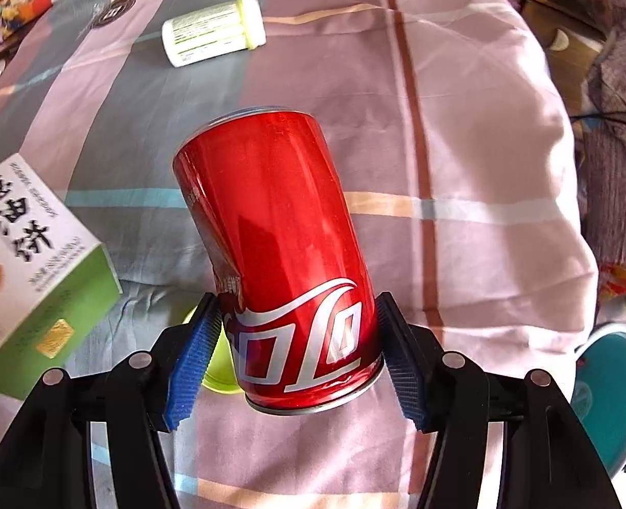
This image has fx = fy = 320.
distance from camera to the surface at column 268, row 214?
The surface at column 268, row 214 is at a depth of 8.5 cm.
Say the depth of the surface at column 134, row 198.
The surface at column 134, row 198 lies at roughly 21.4 cm from the camera.
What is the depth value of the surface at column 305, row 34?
The distance between the camera and the surface at column 305, row 34 comes out to 24.8 cm.
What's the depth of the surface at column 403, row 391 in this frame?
The distance between the camera and the surface at column 403, row 391 comes out to 8.3 cm.
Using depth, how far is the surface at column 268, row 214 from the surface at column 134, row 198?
Taking depth into account, the surface at column 268, row 214 and the surface at column 134, row 198 are 18.3 cm apart.
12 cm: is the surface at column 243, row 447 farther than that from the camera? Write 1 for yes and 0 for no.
1
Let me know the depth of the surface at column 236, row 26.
The distance between the camera and the surface at column 236, row 26 comes out to 20.7 cm.
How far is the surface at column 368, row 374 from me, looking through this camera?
The camera is separated from the surface at column 368, row 374 by 9.4 cm.
